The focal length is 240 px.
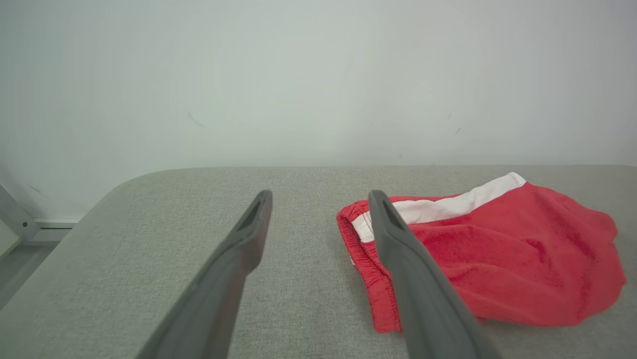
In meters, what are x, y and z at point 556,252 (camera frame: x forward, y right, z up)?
(0.229, 0.236, -0.079)

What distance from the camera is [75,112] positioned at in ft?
1.57

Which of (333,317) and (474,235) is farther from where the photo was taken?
(474,235)

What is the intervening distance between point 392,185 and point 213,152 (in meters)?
0.40

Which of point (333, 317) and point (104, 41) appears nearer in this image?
point (333, 317)

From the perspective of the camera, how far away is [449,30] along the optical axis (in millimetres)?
423

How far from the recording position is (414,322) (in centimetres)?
6.4

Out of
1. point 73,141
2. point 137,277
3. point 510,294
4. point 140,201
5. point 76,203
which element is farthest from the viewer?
point 76,203

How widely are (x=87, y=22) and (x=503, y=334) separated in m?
0.70

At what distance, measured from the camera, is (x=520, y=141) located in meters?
0.56

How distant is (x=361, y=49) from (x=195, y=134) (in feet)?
1.23

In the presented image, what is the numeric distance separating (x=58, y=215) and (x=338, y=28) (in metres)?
0.86

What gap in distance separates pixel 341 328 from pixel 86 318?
0.722 ft

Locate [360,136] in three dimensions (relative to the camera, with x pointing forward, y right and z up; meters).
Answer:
(0.535, 0.093, 0.079)

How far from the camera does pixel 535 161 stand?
59.8 centimetres

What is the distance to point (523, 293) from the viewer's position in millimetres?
184

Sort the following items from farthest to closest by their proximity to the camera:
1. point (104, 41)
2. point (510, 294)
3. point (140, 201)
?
point (104, 41)
point (140, 201)
point (510, 294)

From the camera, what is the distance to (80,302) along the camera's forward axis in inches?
8.32

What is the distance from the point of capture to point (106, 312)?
203mm

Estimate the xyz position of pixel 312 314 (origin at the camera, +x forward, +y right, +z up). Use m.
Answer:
(0.198, -0.004, -0.117)

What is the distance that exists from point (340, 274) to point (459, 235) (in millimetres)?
121

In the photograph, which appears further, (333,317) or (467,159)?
(467,159)

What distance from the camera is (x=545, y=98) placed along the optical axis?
504 millimetres
